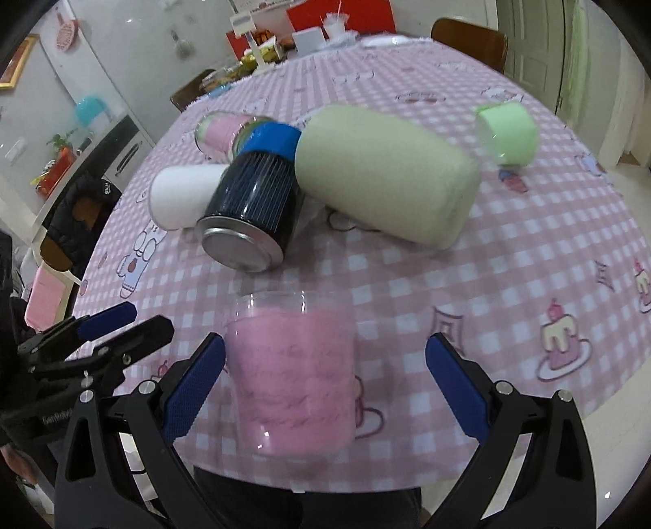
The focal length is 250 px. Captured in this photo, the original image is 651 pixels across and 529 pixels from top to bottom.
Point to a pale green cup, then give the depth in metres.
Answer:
(387, 175), 0.120 metres

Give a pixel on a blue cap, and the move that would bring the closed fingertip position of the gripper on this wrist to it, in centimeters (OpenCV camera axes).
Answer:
(273, 140), offset (-3.9, -13.1, 4.2)

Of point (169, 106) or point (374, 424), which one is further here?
point (169, 106)

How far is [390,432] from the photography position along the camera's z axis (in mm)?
110

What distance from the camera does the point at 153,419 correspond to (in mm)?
50

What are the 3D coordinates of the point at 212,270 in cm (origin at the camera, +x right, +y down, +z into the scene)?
(-9.7, 0.5, 20.4)

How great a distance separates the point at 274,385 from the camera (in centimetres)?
9.1

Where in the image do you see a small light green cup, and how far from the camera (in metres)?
[509, 132], 0.141 metres

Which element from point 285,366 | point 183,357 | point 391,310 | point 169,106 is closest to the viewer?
point 285,366

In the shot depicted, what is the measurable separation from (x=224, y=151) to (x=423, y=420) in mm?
269

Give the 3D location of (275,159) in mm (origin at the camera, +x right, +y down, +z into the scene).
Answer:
(-34, -74, 163)

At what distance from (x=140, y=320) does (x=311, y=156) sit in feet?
0.74

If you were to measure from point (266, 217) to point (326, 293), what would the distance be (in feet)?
0.20

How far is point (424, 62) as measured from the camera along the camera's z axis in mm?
358

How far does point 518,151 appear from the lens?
0.15 metres

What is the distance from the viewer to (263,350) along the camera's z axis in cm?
9.5

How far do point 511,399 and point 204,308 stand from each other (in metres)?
0.20

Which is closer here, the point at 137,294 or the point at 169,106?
the point at 137,294

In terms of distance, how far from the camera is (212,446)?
0.412ft

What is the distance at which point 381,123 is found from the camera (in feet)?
0.41
